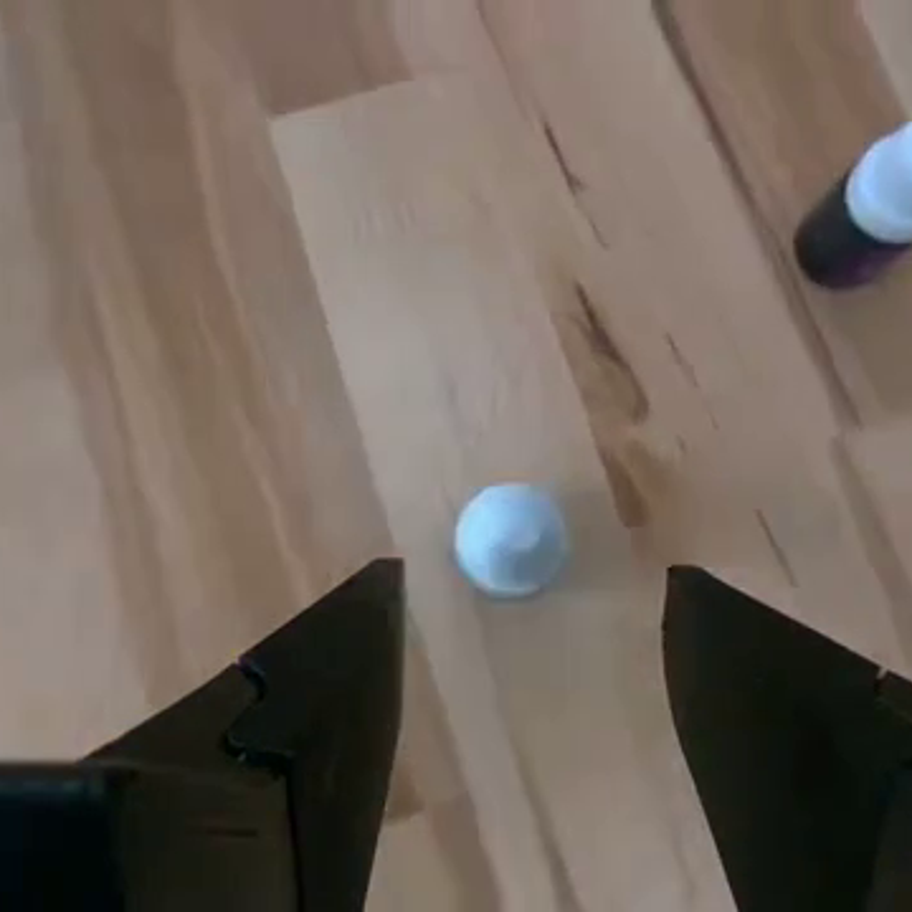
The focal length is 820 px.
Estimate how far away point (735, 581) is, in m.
0.161
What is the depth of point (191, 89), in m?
0.176
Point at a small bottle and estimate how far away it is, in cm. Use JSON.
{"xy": [513, 538], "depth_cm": 13.0}
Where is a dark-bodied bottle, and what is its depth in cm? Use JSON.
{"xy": [887, 203], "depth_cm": 13.9}
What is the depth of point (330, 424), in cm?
16.5
